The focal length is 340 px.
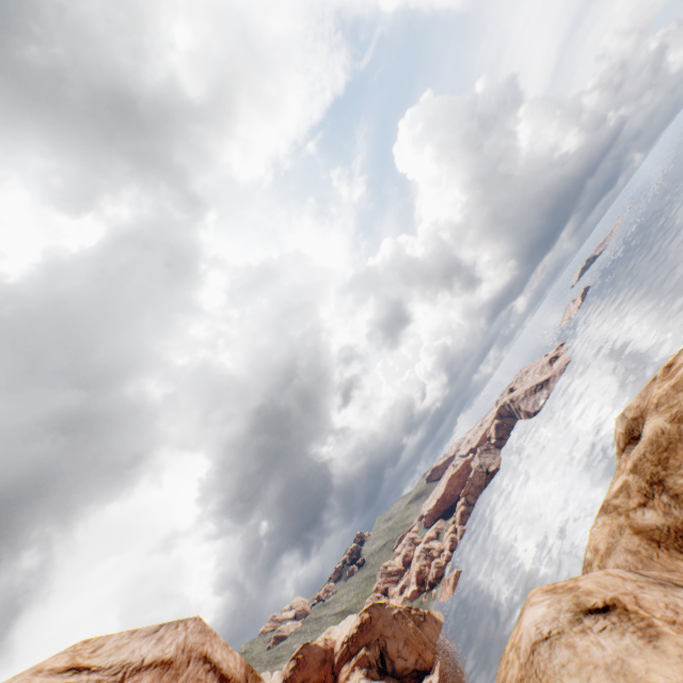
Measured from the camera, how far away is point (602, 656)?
2.20 m

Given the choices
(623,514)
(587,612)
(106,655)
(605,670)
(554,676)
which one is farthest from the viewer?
(623,514)

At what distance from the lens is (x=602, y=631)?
237cm

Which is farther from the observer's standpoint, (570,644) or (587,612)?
(587,612)

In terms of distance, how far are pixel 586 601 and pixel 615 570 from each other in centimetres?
43

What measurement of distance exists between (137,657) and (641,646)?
4.06 meters

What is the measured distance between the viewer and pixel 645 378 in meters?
73.2

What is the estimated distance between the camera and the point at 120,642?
3.41m

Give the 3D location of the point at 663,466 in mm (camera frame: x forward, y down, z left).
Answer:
(3887, 1427, -3662)

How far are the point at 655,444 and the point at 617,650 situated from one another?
2.88 metres

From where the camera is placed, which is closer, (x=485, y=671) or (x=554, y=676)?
(x=554, y=676)

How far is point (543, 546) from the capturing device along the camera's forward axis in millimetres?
69812

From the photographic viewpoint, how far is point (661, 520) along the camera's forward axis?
3.62 m

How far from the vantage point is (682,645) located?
2.04 metres

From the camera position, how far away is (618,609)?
8.11 ft

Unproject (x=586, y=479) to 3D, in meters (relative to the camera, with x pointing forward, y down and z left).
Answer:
(70.31, 28.45, -50.43)

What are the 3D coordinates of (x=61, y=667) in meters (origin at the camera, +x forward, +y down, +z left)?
(2.95, 2.81, 2.42)

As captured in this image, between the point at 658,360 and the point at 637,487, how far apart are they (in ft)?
307

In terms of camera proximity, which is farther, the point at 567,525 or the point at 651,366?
the point at 651,366

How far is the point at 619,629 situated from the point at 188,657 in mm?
3646

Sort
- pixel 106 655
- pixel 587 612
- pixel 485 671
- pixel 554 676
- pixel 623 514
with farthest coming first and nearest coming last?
pixel 485 671 > pixel 623 514 > pixel 106 655 > pixel 587 612 > pixel 554 676

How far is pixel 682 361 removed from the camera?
4.44 metres

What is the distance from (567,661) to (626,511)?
2483 mm
